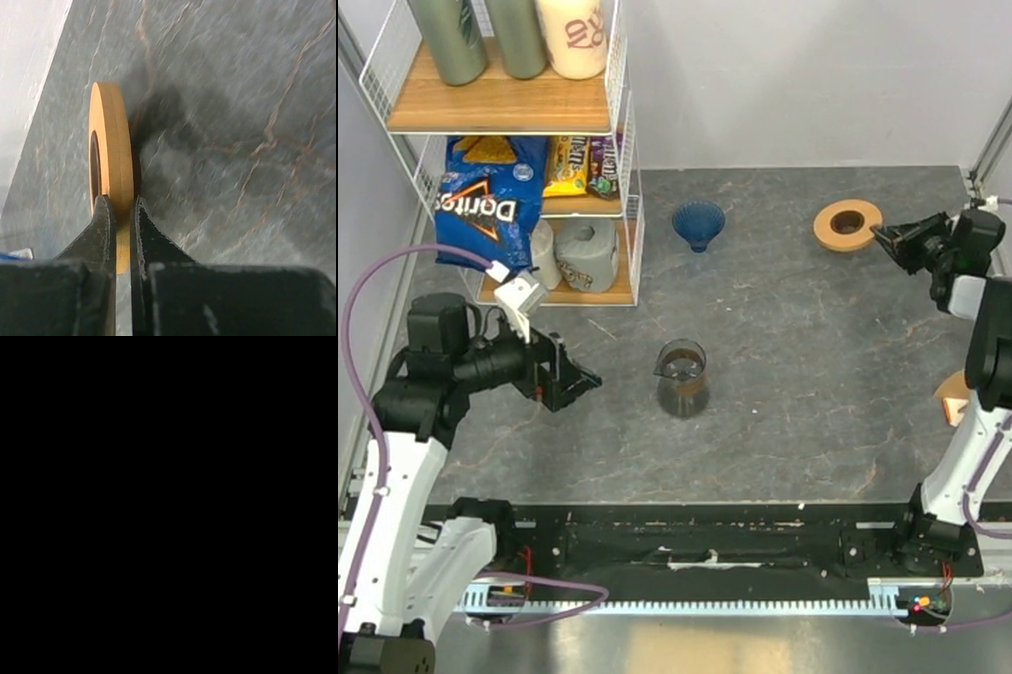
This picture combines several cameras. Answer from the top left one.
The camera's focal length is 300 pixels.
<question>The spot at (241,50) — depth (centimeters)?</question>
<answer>14.8 cm</answer>
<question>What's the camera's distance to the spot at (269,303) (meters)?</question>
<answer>0.033 m</answer>
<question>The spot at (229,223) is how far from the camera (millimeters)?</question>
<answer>165 mm</answer>
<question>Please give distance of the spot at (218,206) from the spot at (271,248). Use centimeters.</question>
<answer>3.5 cm</answer>
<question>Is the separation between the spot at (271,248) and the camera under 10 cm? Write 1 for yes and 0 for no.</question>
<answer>0</answer>
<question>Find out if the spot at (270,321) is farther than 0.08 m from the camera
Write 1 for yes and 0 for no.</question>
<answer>0</answer>
